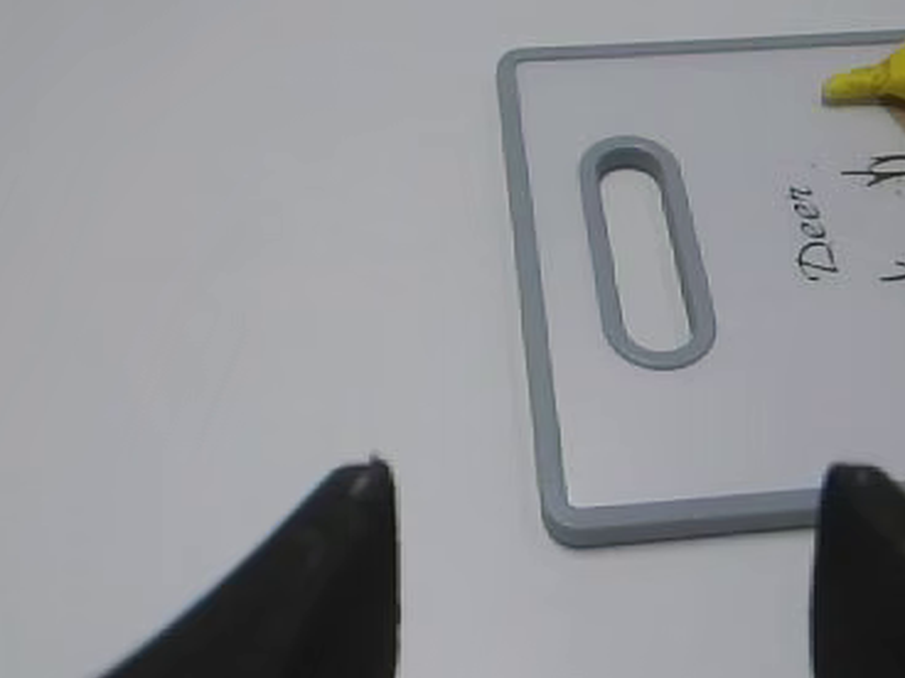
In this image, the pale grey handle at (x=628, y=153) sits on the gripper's right.
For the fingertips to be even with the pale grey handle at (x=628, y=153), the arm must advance 36 centimeters.
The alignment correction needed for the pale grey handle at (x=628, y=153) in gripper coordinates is 1 centimeter right and 7 centimeters down.
